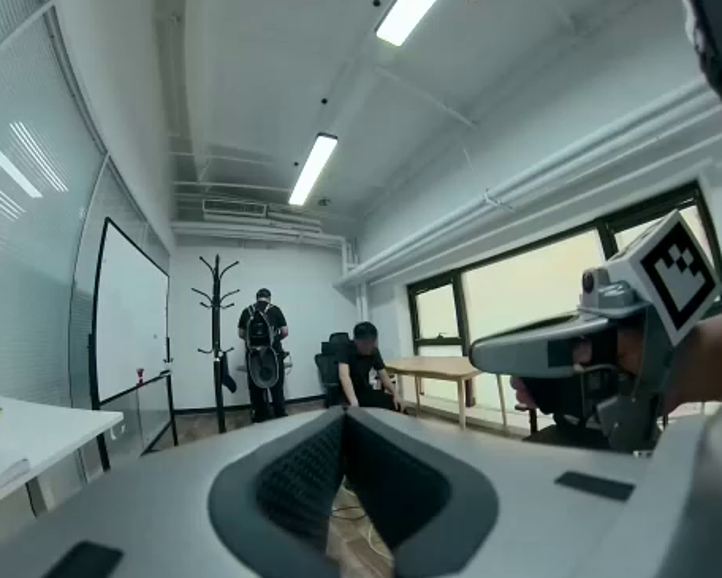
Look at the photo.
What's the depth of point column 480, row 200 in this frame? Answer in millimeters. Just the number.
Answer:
1822
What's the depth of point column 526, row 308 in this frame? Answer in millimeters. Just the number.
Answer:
2163
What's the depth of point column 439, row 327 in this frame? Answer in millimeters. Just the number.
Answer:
3070
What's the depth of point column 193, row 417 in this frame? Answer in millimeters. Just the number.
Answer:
2628
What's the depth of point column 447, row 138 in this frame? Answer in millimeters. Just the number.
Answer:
2524
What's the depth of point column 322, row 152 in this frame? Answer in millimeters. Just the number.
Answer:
2134
